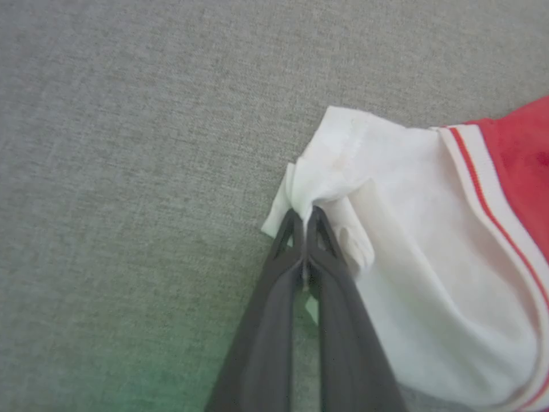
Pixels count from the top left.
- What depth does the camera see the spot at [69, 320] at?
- It's roughly 9 centimetres from the lens.
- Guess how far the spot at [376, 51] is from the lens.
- 13 centimetres from the camera.
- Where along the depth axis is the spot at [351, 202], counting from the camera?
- Depth: 10 centimetres.
